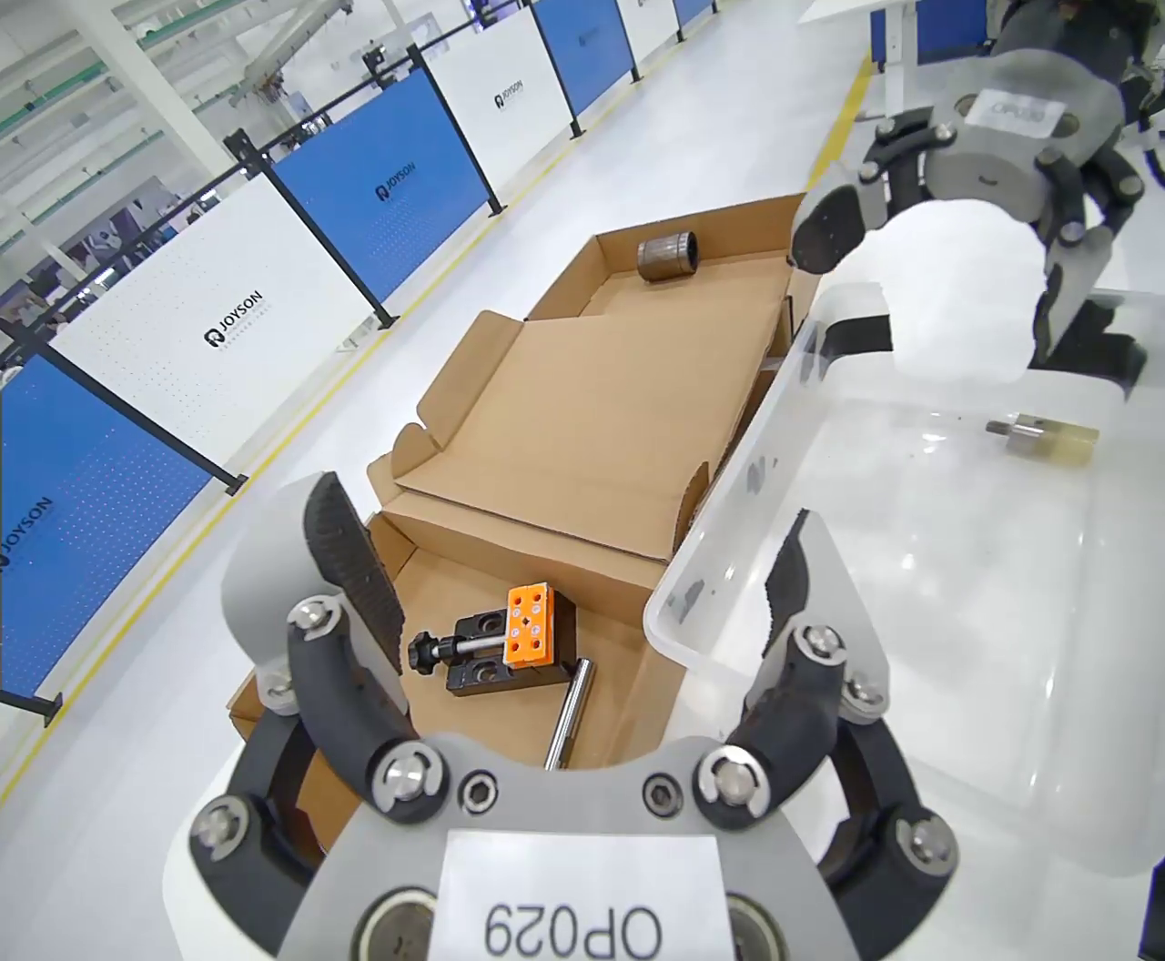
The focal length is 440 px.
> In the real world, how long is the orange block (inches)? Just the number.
2.2
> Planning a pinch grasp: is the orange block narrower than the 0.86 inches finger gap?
No
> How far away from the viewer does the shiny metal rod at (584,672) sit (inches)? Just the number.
12.1
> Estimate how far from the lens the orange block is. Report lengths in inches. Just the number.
12.4
